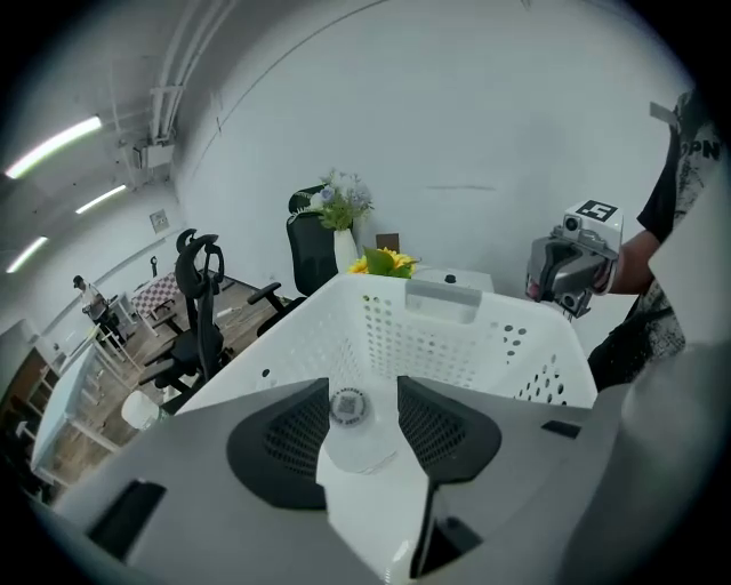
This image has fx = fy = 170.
[request] Depth of pixel <380, 360> from the viewer? Use a full sentence.
[reply] In camera coordinates, pixel <380, 360> has a depth of 27.3 cm.
[request] At what distance from the camera does pixel <361, 353> appear? Use a full sentence.
[reply] Seen from the camera, pixel <361, 353> lies at a depth of 28.2 cm.
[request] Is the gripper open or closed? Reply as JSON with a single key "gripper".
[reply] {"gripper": "open"}
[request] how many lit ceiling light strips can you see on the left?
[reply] Three lit strips
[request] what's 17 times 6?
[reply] 102
[request] Guess how far the white perforated basket near <444, 343> is from the lens. Use a full sentence.
[reply] The white perforated basket near <444, 343> appears at a camera distance of 19.8 cm.
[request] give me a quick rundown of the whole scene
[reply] A gripper with dark finger pads is over a white plastic laundry basket full of holes, in a white-walled room. Someone on the right is holding a grey and white handheld device, and there are flowers behind the basket. Black office chairs, tables and another person are off to the left.
